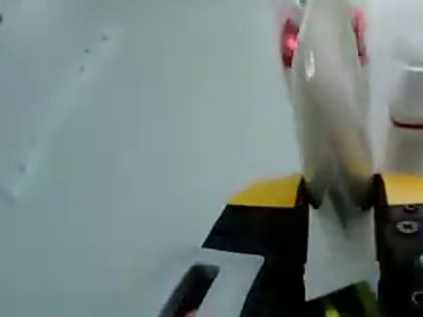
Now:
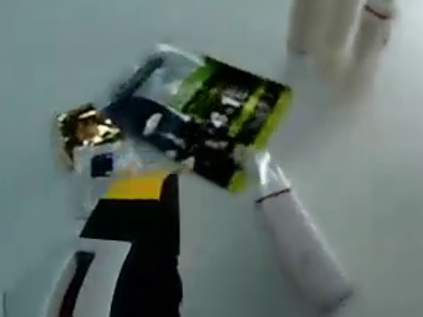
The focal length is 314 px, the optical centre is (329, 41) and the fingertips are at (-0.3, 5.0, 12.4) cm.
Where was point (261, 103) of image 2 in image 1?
[346, 314]
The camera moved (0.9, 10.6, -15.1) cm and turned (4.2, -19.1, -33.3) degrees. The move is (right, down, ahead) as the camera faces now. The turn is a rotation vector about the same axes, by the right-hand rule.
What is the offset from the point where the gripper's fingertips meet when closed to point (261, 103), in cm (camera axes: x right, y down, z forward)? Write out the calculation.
In image 1: (346, 314)
Lens distortion: too large to triangulate
Estimated depth ~ 27.4 cm
Right of the camera ~ -6.1 cm
Down from the camera ~ 5.6 cm
From the fingertips = (right, down, depth) - fingertips = (-6.1, 5.6, 27.4) - (-0.3, 5.0, 12.4) = (-5.8, 0.6, 15.0) cm
Is that point where the fingertips would close? no
